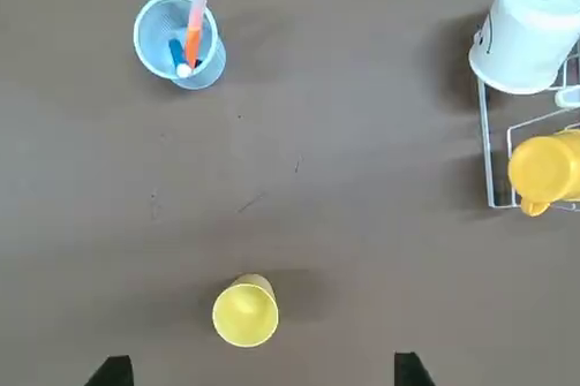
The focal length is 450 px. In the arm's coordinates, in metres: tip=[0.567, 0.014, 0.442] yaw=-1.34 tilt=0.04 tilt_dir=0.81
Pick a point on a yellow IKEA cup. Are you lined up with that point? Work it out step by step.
Yellow IKEA cup: at (565, 164)
Where the gripper would land: (293, 213)
Offset right in the image ≈ 0.258 m
Offset up in the image ≈ 0.064 m
Image right, in the arm's axes = (cos(yaw), sin(yaw)) = (cos(-1.34), sin(-1.34)) = (0.229, -0.973)
Image up, in the arm's axes = (-sin(yaw), cos(yaw)) = (0.973, 0.229)
Move = offset right × image right + offset up × image up = 0.258 × (0.229, -0.973) + 0.064 × (0.973, 0.229) = (0.121, -0.236) m
Goal = tip + move = (0.567, 0.014) + (0.121, -0.236) = (0.688, -0.222) m
Length of the move = √(0.121² + (-0.236)²) = 0.265 m
Lined up (within 0.02 m)? 0.265 ≥ 0.02, so no
